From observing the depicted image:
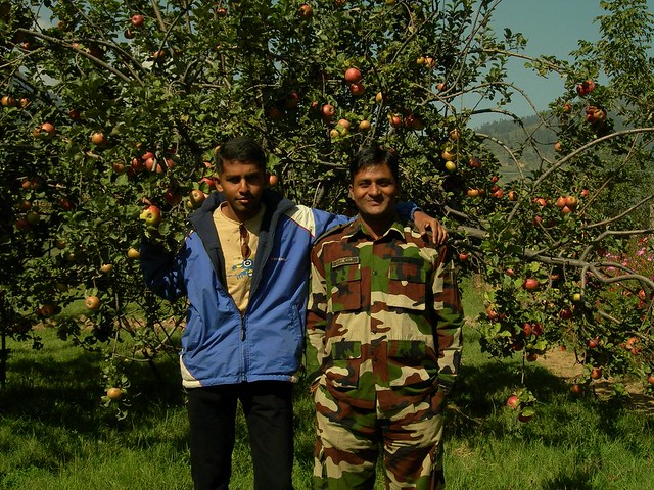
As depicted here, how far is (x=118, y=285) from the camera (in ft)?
11.0

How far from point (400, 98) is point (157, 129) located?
1.49m

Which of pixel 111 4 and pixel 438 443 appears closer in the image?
pixel 438 443

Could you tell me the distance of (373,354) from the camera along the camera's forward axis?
208 centimetres

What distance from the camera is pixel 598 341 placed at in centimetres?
381

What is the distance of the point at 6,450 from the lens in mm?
3908

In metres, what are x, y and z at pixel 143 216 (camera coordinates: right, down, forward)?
(-0.75, -0.11, 2.43)

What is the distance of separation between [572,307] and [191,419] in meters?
2.74

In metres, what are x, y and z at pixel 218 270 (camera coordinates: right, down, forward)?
(-0.41, 0.09, 2.24)

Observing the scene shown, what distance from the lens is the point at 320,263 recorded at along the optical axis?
2271 millimetres

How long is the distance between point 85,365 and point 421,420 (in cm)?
598

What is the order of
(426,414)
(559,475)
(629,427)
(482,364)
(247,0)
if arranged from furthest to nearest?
1. (482,364)
2. (629,427)
3. (559,475)
4. (247,0)
5. (426,414)

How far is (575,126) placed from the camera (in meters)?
3.98

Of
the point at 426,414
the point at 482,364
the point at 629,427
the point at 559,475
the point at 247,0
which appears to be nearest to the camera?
the point at 426,414

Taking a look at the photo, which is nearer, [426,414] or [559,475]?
[426,414]

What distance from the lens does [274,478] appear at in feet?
7.23

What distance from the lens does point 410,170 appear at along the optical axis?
341 centimetres

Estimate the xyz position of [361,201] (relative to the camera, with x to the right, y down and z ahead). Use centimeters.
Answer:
(13, -16, 217)

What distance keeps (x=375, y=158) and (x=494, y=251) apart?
2.99 feet

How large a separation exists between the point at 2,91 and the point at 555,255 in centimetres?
372

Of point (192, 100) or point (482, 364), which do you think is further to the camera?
point (482, 364)

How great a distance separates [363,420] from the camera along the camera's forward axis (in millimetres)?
2066

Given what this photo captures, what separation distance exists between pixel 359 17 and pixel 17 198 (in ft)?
8.23
